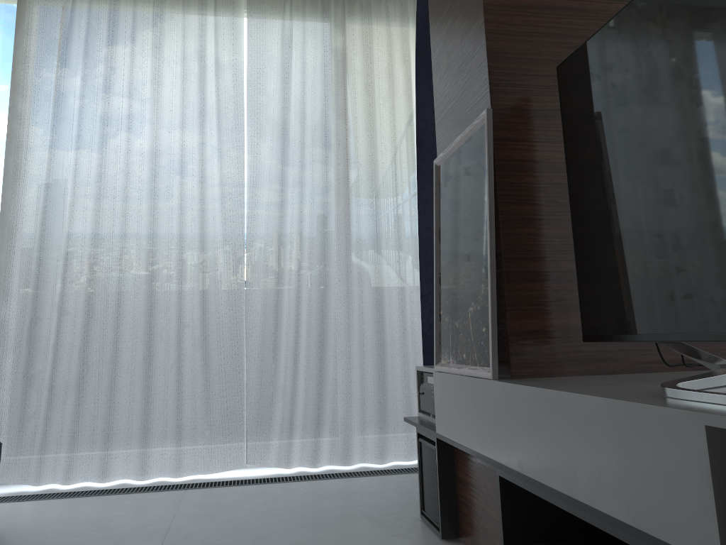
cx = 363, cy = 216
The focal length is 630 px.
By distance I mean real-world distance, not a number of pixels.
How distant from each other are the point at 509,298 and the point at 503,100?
53 cm

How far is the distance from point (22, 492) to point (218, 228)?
57.0 inches

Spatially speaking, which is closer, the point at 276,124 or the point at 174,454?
the point at 174,454

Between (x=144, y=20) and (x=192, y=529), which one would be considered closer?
(x=192, y=529)

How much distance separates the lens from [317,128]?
11.1 ft

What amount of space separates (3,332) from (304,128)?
5.70ft

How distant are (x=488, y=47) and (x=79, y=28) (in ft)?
8.04

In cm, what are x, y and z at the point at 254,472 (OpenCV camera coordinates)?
(-52, 123, 303)

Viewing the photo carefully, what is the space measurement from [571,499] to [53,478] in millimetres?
2552

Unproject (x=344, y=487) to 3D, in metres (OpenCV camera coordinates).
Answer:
(-0.08, 1.15, 2.65)

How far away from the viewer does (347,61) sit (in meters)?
3.46

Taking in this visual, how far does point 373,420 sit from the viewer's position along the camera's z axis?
3107 millimetres

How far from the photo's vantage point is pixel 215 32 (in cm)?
332

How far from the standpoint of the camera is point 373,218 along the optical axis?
3269mm

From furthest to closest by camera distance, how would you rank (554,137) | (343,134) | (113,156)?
(343,134)
(113,156)
(554,137)

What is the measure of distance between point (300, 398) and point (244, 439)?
0.32 meters

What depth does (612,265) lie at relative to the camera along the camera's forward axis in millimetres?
1380

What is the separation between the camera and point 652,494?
0.92 metres

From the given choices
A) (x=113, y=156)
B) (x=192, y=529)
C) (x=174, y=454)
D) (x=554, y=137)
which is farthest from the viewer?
(x=113, y=156)

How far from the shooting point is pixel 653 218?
4.07 ft

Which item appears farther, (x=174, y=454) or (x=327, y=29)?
(x=327, y=29)

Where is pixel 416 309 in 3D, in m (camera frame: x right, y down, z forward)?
(0.28, 0.49, 3.28)

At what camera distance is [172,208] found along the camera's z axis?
125 inches
